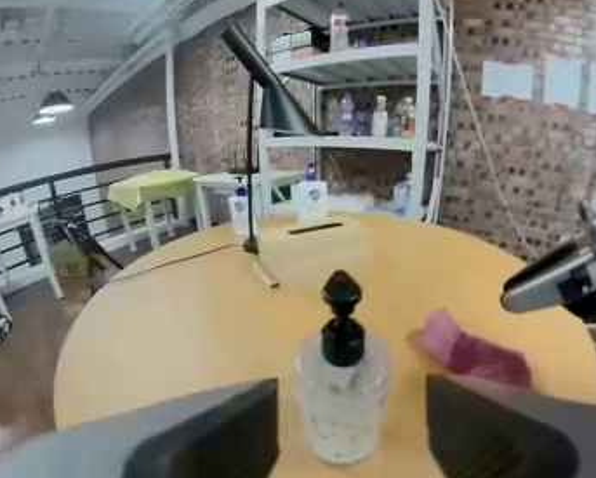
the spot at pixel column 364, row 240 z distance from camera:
53.8 cm
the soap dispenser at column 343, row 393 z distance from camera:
14.7 cm
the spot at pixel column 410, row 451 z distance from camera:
18.1 cm
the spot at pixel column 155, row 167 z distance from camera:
324.7 cm
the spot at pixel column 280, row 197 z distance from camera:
174.3 cm
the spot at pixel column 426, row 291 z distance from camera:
42.9 cm
